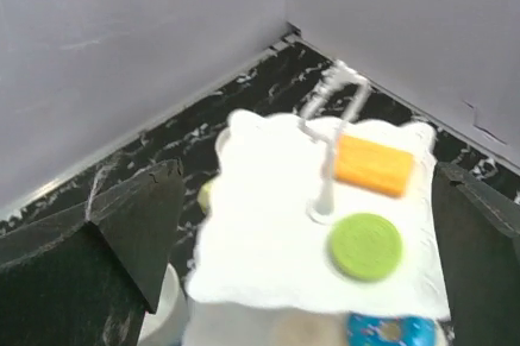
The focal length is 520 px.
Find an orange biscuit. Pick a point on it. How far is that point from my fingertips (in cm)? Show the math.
Where the fingertips would meet: at (303, 173), depth ≈ 14.9 cm
Orange biscuit: at (373, 165), depth ≈ 34.9 cm
Forward = object depth - fingertip depth = 34.9 - 14.9 = 20.0 cm
Right of the fingertips ≈ 3.6 cm
Down from the fingertips ≈ 1.9 cm
Total distance = √(forward² + right² + down²) = √(20.0² + 3.6² + 1.9²) = 20.4 cm
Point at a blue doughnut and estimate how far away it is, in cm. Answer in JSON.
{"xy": [390, 344], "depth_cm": 36.5}
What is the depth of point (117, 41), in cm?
67.1
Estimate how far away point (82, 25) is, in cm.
62.3
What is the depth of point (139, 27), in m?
0.689
